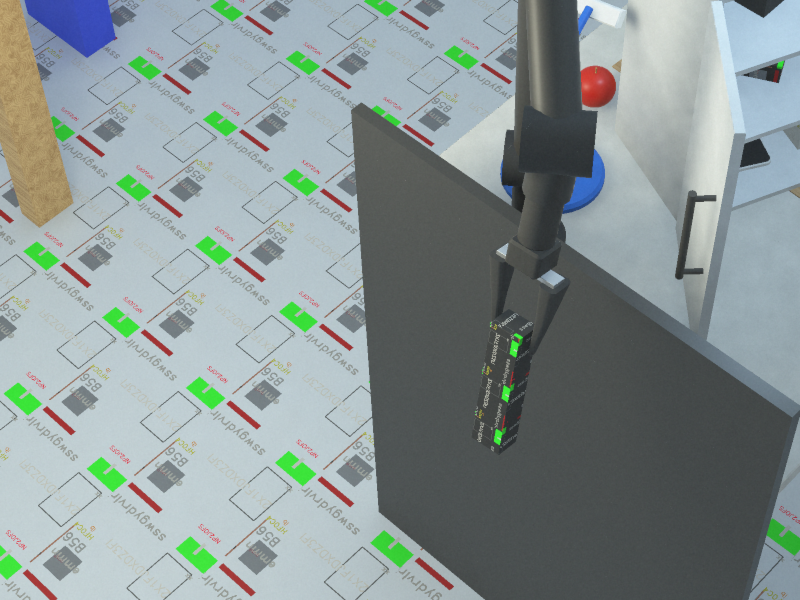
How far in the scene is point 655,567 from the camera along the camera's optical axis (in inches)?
101.35

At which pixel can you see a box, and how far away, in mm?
(503,382), 2194 mm

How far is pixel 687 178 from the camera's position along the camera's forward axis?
94.62 inches

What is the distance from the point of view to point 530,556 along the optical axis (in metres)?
2.87

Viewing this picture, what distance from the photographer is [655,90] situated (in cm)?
245.3

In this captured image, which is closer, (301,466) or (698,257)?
(698,257)

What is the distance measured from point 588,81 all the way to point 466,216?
1.348ft

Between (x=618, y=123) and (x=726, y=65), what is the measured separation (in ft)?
1.70

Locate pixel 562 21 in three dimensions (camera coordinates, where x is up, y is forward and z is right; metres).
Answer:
(0.308, 1.954, 0.179)

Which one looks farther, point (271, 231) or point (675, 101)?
point (271, 231)

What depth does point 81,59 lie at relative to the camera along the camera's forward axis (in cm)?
397.4

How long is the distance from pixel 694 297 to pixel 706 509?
283 mm

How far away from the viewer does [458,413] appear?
273.9 centimetres

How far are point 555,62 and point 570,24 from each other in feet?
0.15

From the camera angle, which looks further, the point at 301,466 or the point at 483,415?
the point at 301,466

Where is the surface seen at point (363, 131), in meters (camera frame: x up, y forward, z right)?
(0.229, 2.407, -0.050)

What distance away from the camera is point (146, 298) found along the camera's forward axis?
3560mm

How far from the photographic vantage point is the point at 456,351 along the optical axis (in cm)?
261.3
